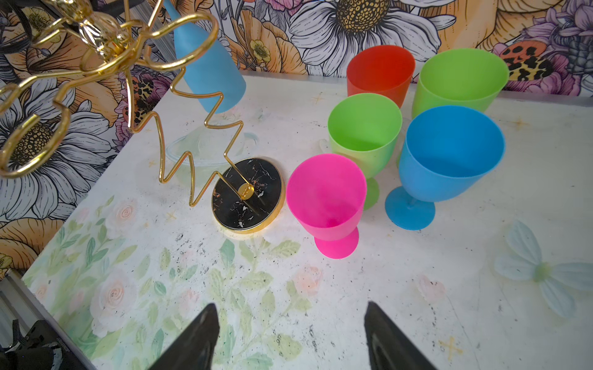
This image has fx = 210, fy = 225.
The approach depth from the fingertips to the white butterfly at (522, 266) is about 14.7 cm.
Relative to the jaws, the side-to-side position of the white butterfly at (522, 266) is 31.9 cm to the right.
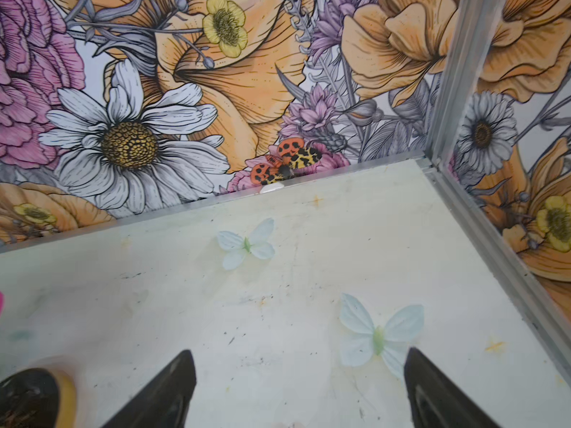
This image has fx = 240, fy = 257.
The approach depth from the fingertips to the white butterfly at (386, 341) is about 13.7 cm.
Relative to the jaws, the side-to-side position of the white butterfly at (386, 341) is 10.7 cm to the right.
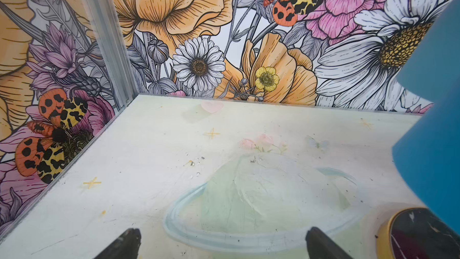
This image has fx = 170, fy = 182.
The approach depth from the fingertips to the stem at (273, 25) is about 36.0 cm.
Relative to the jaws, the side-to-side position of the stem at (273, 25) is 10.9 cm to the right.
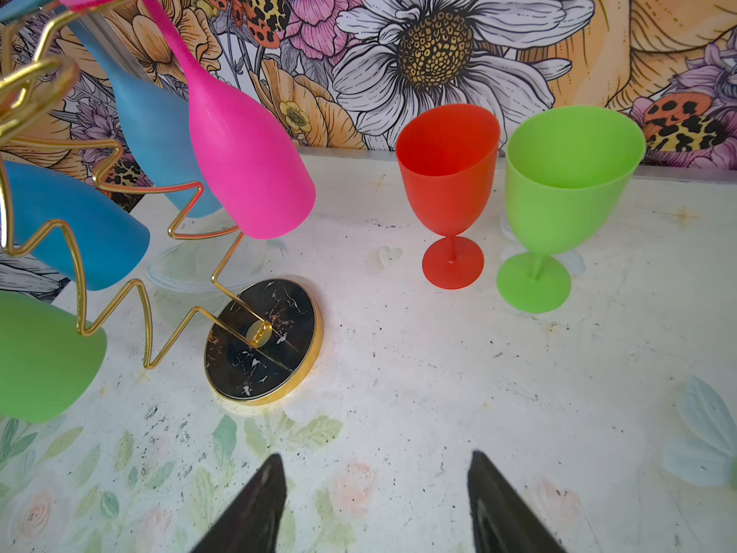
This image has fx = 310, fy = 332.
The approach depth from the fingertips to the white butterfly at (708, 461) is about 9.8 cm.
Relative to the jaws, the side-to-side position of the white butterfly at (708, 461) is 26.6 cm to the right.
